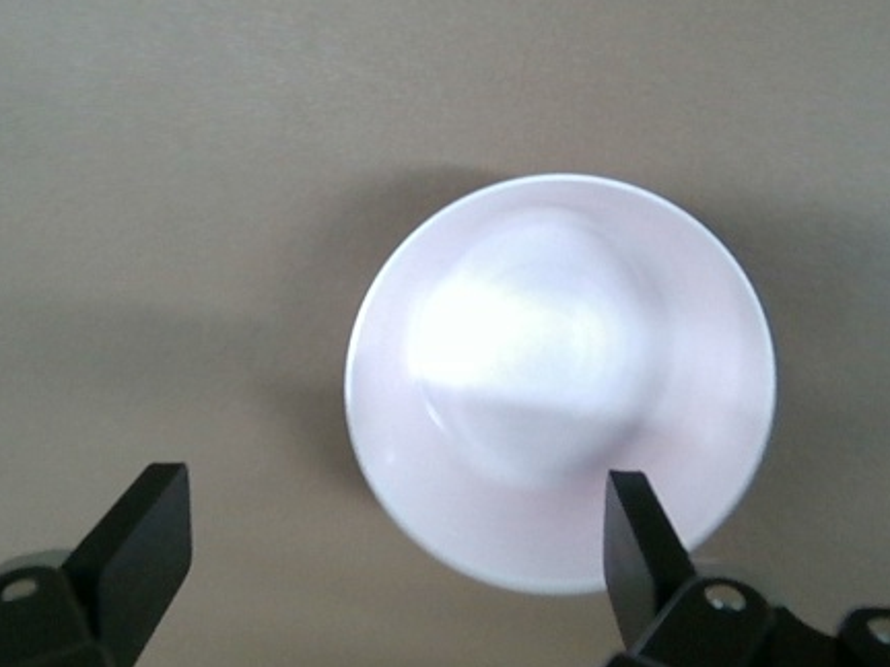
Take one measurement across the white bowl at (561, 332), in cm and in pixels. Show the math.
True span ≈ 11.9 cm
Edge pixels: (364, 467), (753, 294)
Apparent span = √((753 - 364)² + (467 - 294)²) = 426 px
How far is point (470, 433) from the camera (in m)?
0.258
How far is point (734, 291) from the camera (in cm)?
22.7
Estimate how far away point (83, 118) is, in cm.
25.6
